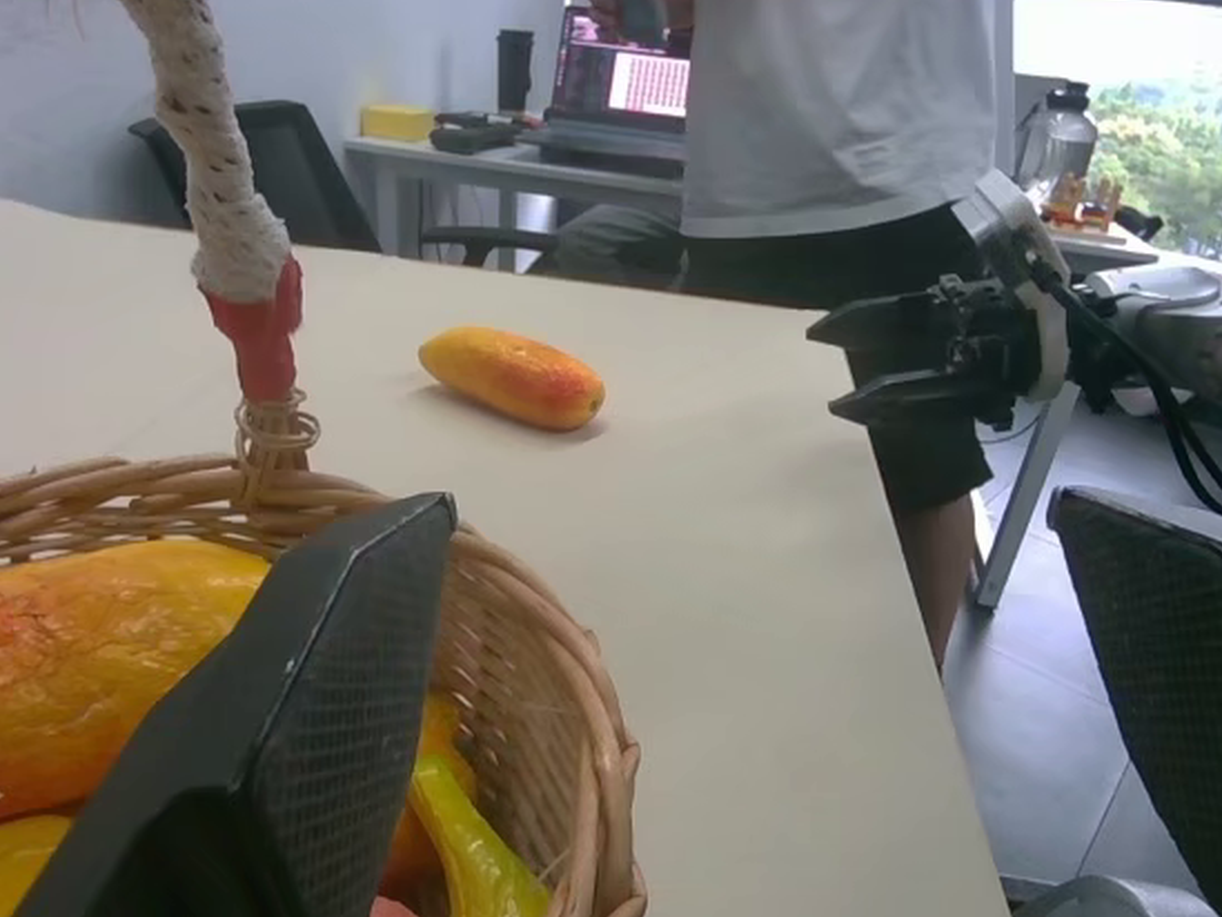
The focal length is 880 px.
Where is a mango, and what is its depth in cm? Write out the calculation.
Position in the image: (517, 375)
Opposite edges: (498, 409), (526, 339)
Span in pixels = sqrt((526 - 498)^2 + (409 - 339)^2) = 75 px
Physical span ≈ 4.3 cm
Depth = focal length * physical span / span in pixels = 880 * 4.3 / 75 = 50.5 cm
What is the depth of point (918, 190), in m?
0.920
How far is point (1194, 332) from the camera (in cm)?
39.2
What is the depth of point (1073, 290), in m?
0.432
